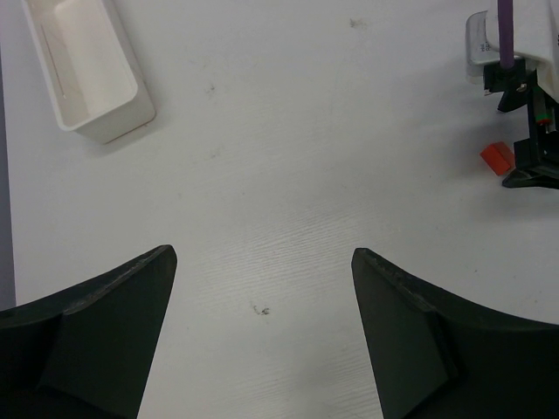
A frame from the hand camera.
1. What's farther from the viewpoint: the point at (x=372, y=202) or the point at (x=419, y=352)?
point at (x=372, y=202)
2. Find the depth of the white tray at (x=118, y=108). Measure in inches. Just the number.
14.4
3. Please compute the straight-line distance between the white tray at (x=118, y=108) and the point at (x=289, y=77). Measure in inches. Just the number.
7.7
